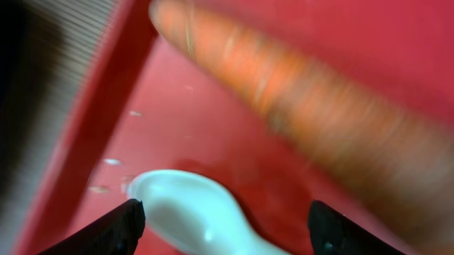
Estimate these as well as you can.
Would a line sliding down from the top of the photo reach the white spoon @ [194, 215] before the carrot @ [384, 151]?
(a) no
(b) yes
Answer: a
For the carrot @ [384, 151] to come late in a sideways sweep across the picture, which side should the sweep start on, right or left?
(a) left
(b) right
Answer: a
Which way should the carrot @ [384, 151] be pushed to move it toward the nearest side edge of the photo, left or right?
(a) right
(b) left
Answer: a
